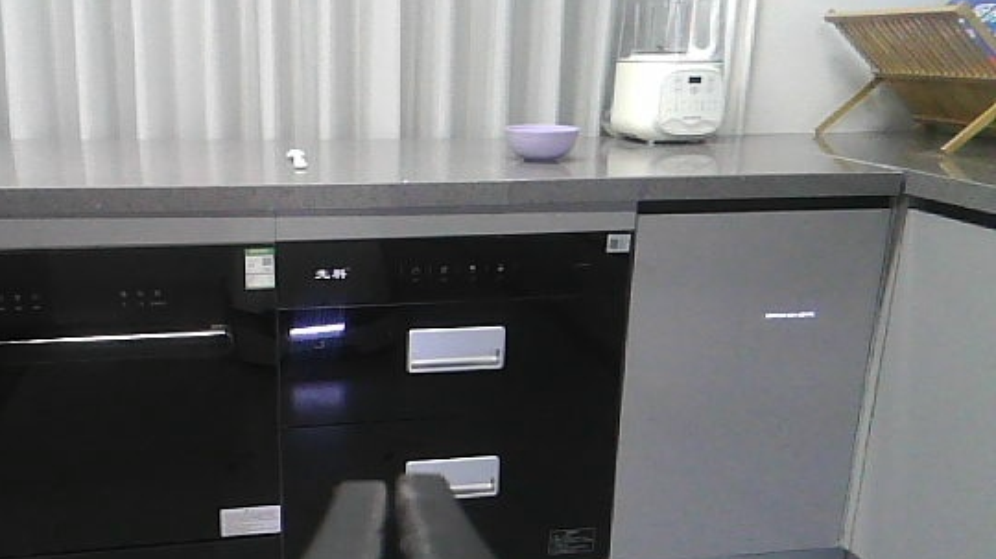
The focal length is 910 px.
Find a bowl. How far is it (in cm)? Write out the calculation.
Location: (539, 142)
Edges: (508, 142), (574, 142)
Span in pixels = 574 - 508 = 66 px
Real span: about 11.5 cm
Depth = focal length * real span / span in pixels = 910 * 11.5 / 66 = 158.6 cm
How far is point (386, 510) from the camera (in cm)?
10.5
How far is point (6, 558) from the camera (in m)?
1.471
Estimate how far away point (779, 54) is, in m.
2.092
